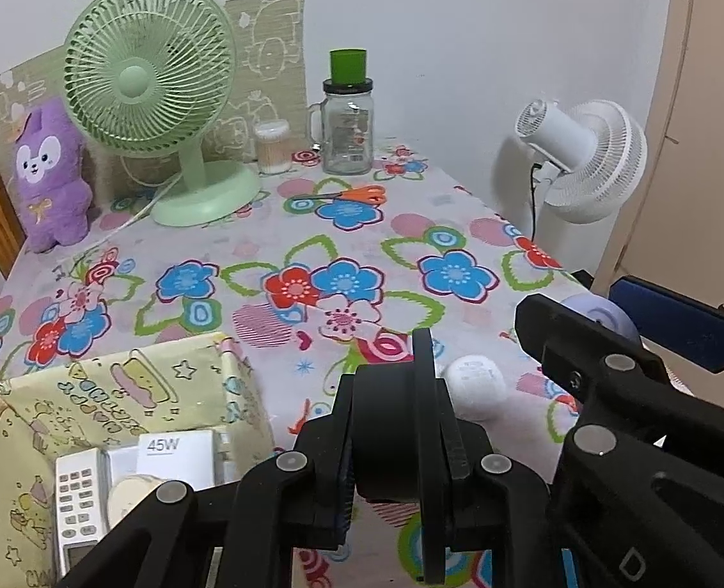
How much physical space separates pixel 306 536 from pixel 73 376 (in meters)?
0.210

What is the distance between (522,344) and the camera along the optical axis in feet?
0.378

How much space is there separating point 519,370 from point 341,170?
39.7 cm

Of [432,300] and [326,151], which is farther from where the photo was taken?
[326,151]

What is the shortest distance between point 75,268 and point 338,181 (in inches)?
15.63

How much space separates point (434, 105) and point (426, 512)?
2.531 ft

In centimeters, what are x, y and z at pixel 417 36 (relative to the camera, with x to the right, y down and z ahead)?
(9.3, -46.6, 59.6)

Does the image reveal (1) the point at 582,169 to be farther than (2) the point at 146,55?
Yes

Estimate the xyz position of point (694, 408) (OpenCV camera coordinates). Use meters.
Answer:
(0.058, 0.021, 0.049)

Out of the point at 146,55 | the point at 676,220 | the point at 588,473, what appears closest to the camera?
the point at 588,473

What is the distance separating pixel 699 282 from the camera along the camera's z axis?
0.870 metres

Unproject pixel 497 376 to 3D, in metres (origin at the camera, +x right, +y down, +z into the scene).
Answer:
(0.102, 0.062, 0.279)

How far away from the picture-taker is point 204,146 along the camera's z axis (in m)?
0.588

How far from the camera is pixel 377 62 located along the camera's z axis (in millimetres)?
609

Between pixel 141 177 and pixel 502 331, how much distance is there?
1.955 ft

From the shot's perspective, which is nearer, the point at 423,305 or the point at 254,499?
the point at 254,499

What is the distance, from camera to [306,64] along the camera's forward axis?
569mm

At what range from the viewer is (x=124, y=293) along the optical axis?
0.384 metres

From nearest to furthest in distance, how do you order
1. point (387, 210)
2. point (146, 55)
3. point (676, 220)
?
point (146, 55), point (387, 210), point (676, 220)

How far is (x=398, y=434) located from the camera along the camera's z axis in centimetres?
8.9

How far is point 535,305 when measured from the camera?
0.350ft

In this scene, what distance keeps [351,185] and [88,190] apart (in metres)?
0.402

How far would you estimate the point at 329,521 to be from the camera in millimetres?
66
